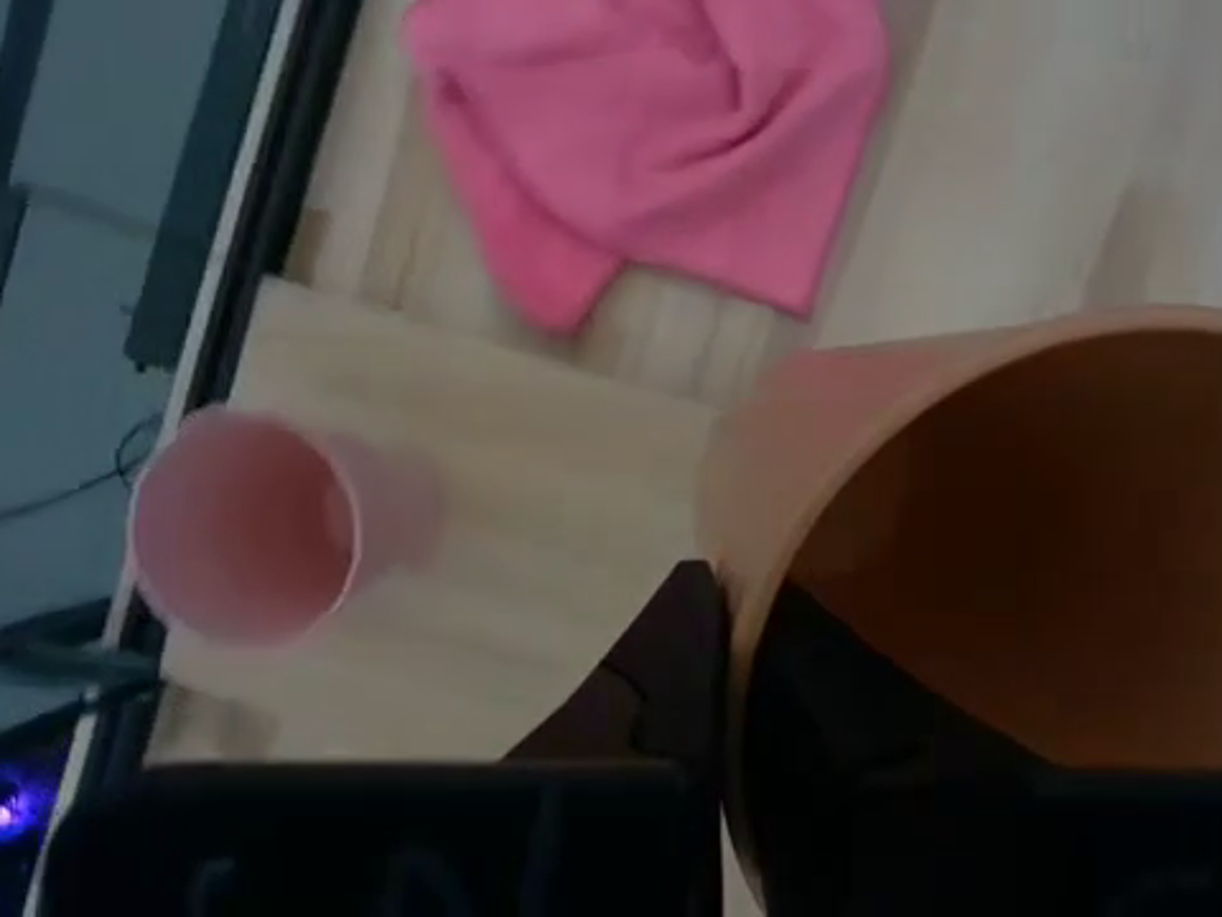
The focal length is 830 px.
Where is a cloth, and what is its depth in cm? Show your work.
Location: (653, 123)
Opposite edges: (446, 165), (856, 165)
Apparent size = 856 - 446 = 410 px
True size: about 19.6 cm
Depth = focal length * true size / apparent size = 830 * 19.6 / 410 = 39.7 cm
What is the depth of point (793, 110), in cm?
37.6
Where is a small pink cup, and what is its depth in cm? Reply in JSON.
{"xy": [278, 510], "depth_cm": 33.8}
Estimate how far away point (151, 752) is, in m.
0.436
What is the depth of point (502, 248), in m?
0.395
